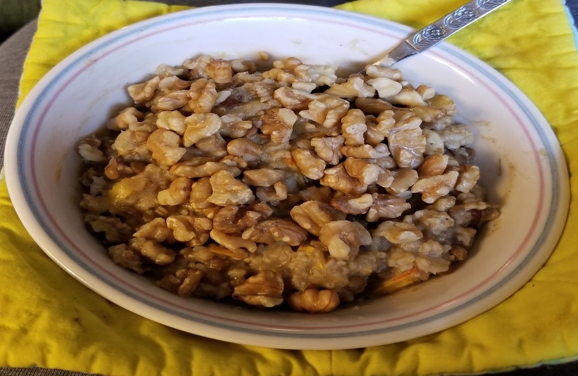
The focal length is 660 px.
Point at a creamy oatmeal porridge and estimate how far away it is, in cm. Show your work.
Location: (283, 182)
Endpoints: (81, 176), (482, 191)
Span in the image = √((482 - 81)² + (191 - 176)²) = 401 px
Real span ≈ 13.9 cm
Distance = focal length × real span / span in the image = 660 × 13.9 / 401 = 22.9 cm
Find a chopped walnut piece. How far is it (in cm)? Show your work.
Location: (202, 169)
Endpoints: (170, 169), (240, 169)
Span in the image = 240 - 170 = 70 px
Real span ≈ 2.3 cm
Distance = focal length × real span / span in the image = 660 × 2.3 / 70 = 21.7 cm
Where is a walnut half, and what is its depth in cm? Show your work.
Location: (261, 289)
Endpoints: (232, 295), (283, 286)
Span in the image = √((283 - 232)² + (295 - 286)²) = 52 px
Real span ≈ 1.7 cm
Distance = focal length × real span / span in the image = 660 × 1.7 / 52 = 21.6 cm
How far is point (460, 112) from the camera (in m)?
0.263
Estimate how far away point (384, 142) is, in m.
0.238
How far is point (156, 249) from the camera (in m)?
0.213
